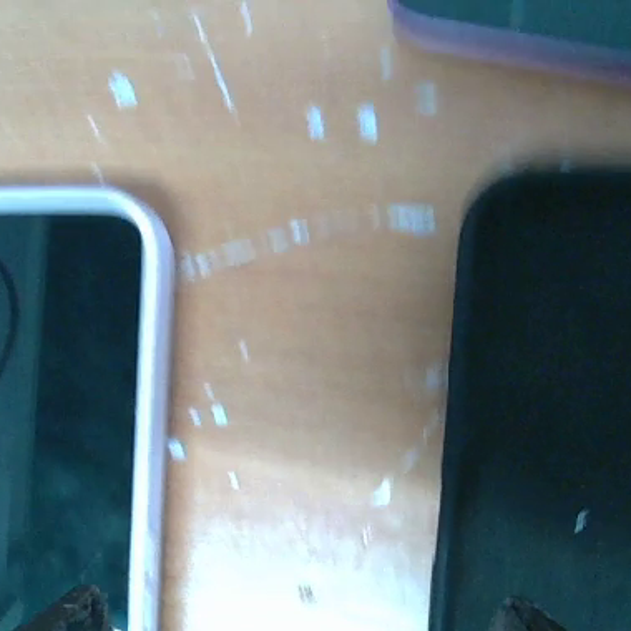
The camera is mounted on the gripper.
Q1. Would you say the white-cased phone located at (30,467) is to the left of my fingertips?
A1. Yes.

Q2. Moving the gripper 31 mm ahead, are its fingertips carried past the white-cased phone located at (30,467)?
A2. No.

